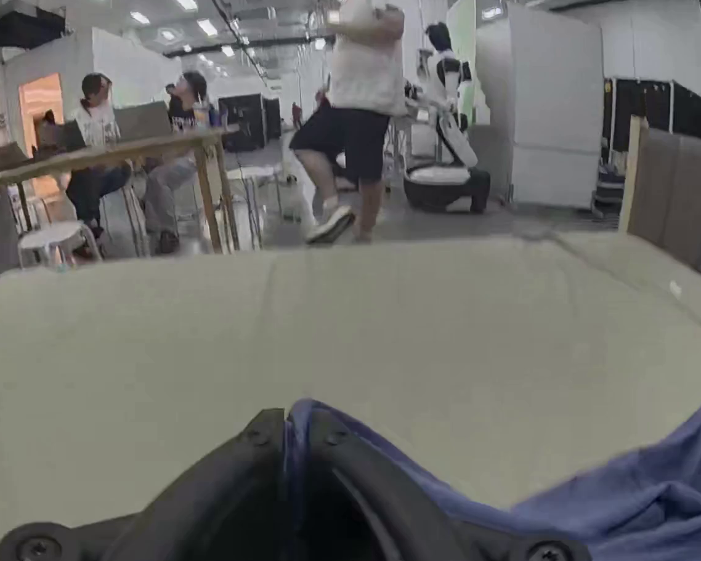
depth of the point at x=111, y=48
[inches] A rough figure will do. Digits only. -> 180
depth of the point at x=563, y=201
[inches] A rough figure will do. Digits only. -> 114
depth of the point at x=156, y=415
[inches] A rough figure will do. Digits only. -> 14
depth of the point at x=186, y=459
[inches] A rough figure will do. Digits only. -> 12
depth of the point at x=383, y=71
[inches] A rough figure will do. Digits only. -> 57
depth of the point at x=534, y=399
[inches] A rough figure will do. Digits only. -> 16
